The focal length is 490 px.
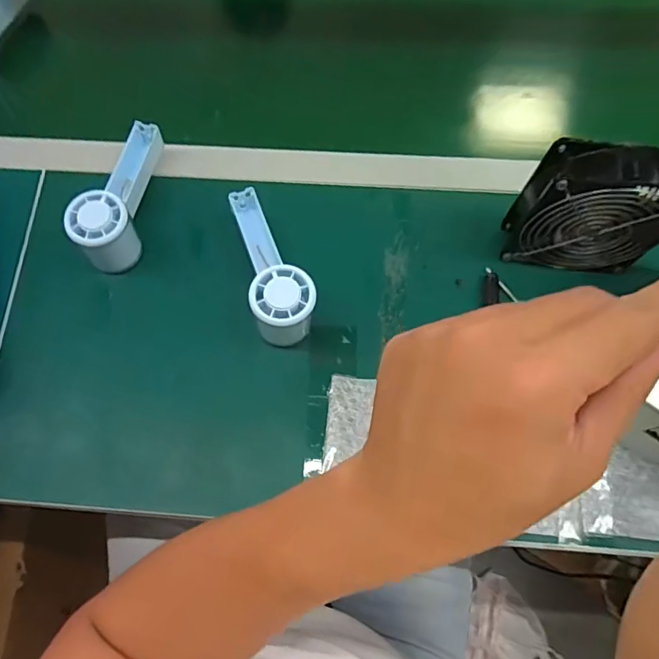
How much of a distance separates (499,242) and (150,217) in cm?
35.3

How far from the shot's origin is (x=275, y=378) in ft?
1.51

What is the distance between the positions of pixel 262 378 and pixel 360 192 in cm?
22.3

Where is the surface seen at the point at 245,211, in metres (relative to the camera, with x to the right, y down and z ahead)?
(-0.084, -0.113, 0.495)

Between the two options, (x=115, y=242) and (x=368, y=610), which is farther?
(x=368, y=610)

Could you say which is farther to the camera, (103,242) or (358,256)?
(358,256)

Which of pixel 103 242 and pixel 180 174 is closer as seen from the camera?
pixel 103 242

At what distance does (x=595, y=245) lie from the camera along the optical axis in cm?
48.1

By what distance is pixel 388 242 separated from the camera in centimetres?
52.0

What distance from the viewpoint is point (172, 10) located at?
3.506 ft

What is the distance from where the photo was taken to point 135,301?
48.3 centimetres

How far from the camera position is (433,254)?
51.9 centimetres

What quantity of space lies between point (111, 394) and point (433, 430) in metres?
0.36

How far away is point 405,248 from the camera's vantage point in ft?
1.71

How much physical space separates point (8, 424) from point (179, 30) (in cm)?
99.1

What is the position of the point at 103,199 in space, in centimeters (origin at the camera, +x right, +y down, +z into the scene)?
(-20.9, -11.8, 45.1)

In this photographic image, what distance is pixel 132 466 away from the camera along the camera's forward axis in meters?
0.42

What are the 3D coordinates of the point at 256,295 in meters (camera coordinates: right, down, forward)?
(-0.064, -0.027, 0.425)

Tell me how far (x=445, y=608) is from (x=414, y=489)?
44.6 centimetres

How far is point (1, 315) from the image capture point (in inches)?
18.03

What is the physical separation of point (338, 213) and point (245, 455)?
0.26 metres
